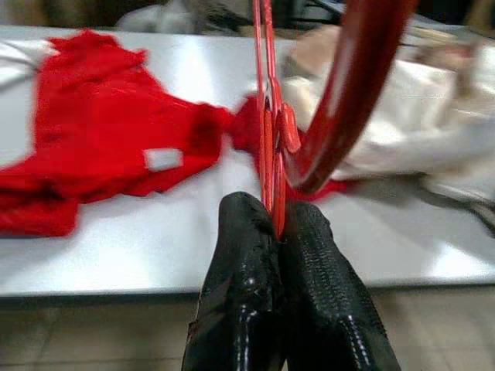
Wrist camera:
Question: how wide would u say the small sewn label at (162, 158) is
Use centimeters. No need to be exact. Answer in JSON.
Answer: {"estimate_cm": 2}

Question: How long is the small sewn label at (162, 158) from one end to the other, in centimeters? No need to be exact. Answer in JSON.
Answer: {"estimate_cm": 3}

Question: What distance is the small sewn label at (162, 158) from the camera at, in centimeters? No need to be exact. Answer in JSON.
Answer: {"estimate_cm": 27}

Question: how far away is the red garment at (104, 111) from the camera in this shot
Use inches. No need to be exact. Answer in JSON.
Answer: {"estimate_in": 13}

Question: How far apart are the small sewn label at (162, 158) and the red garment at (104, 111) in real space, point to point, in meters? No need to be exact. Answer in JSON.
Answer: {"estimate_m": 0.11}

